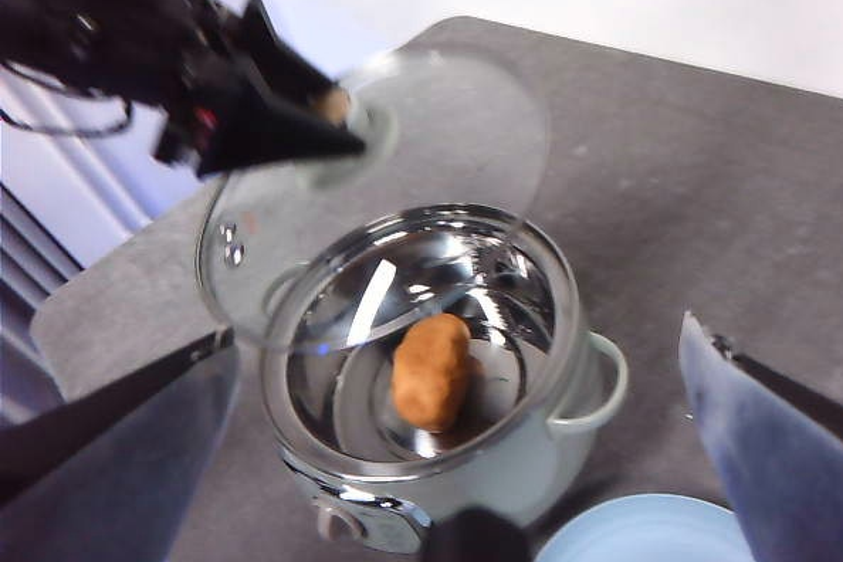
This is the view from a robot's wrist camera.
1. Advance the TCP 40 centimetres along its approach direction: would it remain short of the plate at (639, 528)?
No
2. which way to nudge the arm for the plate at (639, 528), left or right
right
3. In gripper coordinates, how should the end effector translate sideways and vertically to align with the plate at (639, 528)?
Right 12.0 centimetres, down 28.3 centimetres
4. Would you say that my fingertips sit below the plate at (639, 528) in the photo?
No
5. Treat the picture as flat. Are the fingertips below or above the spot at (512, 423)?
Above
